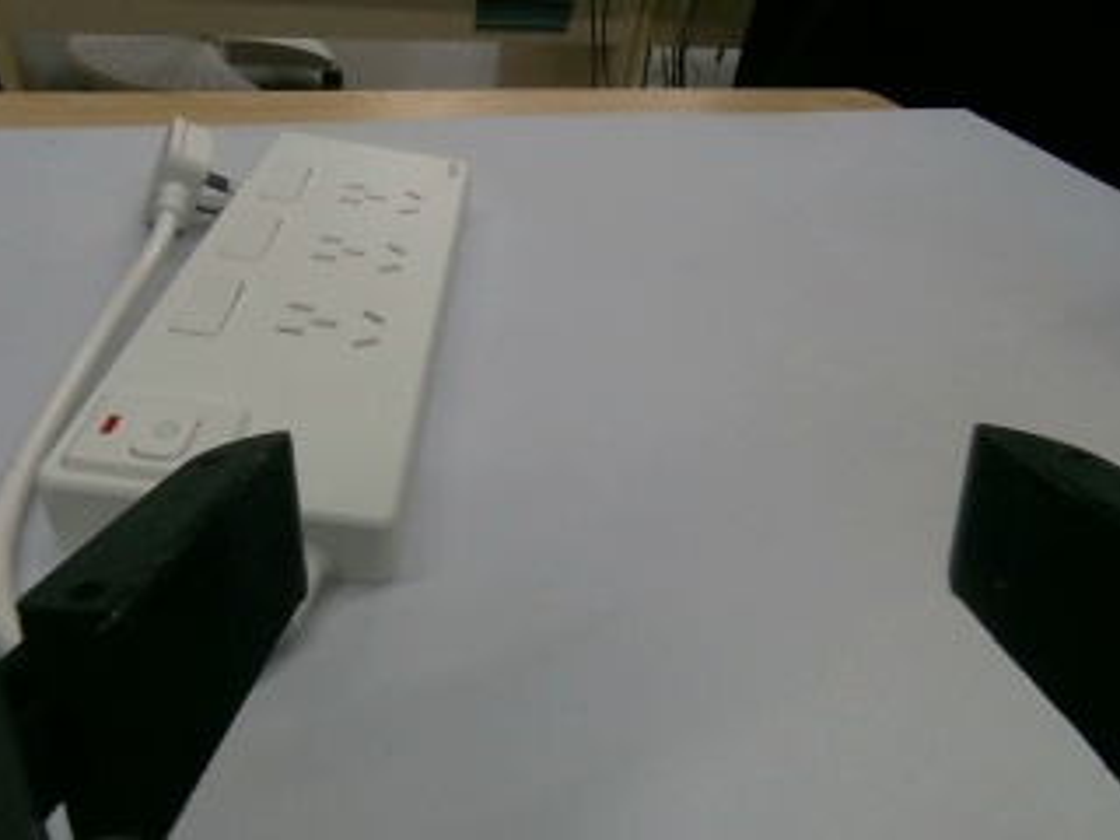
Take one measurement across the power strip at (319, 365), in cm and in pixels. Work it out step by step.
Physical size ≈ 8.6 cm
Endpoints: (139, 330), (427, 387)
Size in the image = √((427 - 139)² + (387 - 330)²) = 294 px
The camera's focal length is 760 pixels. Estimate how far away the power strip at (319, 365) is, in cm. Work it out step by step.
Depth = focal length · physical size / size in the image = 760 · 8.6 / 294 = 22.2 cm
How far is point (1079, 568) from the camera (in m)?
0.078
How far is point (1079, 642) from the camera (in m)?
0.079
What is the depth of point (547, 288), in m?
0.324
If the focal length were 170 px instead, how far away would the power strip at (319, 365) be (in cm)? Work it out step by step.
Depth = focal length · physical size / size in the image = 170 · 8.6 / 294 = 5.0 cm
